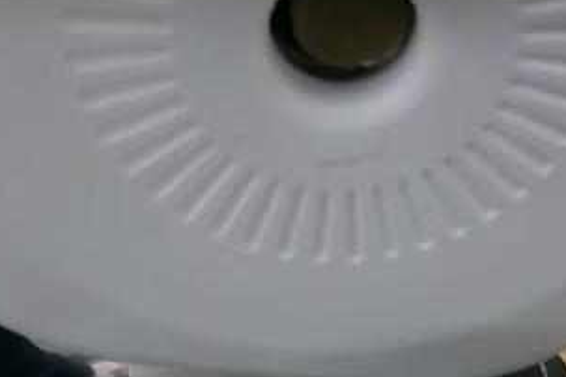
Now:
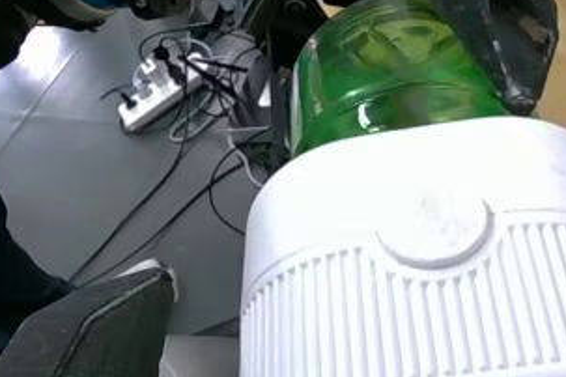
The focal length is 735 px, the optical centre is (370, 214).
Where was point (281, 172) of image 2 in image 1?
moved
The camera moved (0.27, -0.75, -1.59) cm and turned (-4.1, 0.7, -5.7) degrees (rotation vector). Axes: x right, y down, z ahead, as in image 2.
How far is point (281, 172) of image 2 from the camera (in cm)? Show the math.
Same point in image 1: it moved, so can't triangulate
Depth: about 10.2 cm
